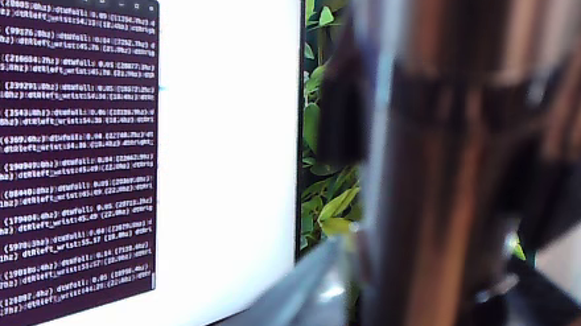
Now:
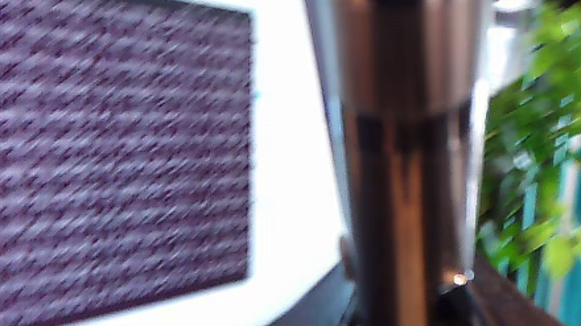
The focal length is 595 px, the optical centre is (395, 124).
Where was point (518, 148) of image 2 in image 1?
hidden
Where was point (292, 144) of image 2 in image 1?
[202, 141]
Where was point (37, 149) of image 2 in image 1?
out of view
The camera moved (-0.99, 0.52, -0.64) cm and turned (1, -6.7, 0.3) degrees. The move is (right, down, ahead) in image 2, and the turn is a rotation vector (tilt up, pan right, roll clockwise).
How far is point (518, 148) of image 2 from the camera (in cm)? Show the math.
Match in image 1: hidden, so can't triangulate
Estimated depth ≈ 67.6 cm
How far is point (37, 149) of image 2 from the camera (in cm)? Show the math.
Match in image 1: out of view, so can't triangulate
Estimated depth ≈ 31.5 cm
